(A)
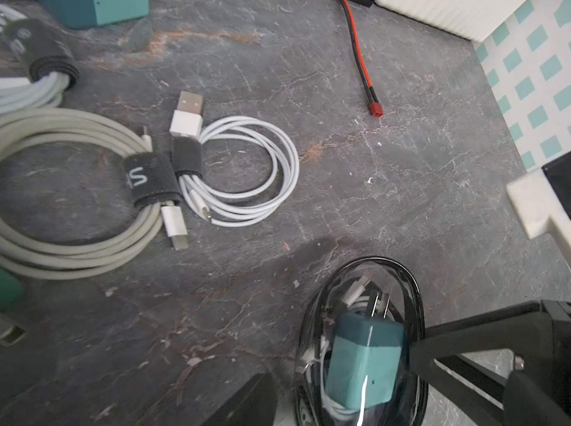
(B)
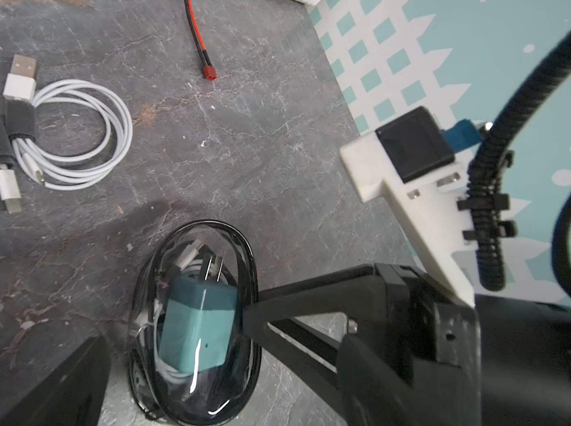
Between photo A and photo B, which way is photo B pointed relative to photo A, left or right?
right
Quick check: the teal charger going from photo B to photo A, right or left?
right
